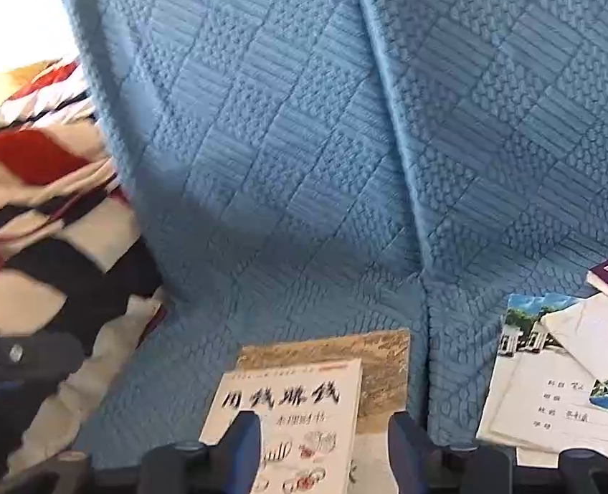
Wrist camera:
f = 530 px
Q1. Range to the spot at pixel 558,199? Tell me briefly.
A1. Approximately 51.5 cm.

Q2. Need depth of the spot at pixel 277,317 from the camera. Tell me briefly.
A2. Estimated at 61.5 cm.

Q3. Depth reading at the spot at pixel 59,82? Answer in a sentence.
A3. It's about 132.8 cm away.

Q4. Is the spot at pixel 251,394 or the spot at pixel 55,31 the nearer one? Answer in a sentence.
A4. The nearer one is the spot at pixel 251,394.

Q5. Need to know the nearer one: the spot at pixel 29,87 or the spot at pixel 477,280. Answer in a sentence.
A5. The closer one is the spot at pixel 477,280.

